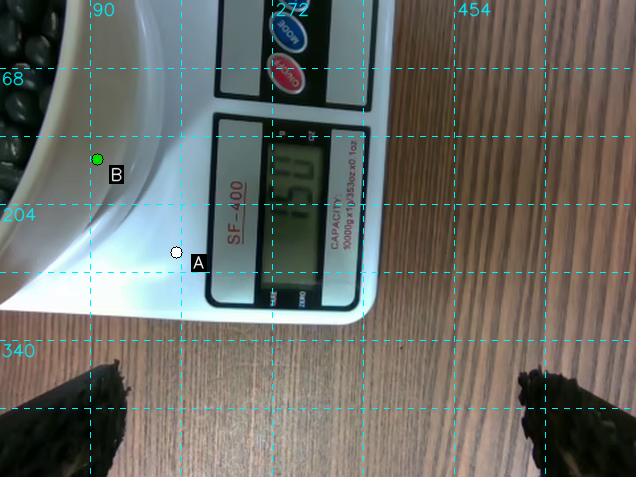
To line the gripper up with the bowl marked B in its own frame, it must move 47 mm up.
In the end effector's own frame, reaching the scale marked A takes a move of 55 mm left, 2 mm up and 62 mm forward.
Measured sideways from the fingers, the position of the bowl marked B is 50 mm left.
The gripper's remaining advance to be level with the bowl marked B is 18 mm.
